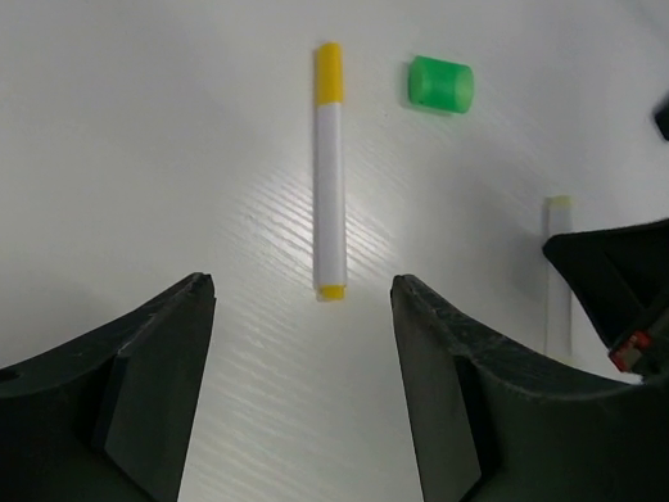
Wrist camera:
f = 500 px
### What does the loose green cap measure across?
3.6 cm

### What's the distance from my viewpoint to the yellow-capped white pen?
24.0 cm

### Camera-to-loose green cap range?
25.4 cm

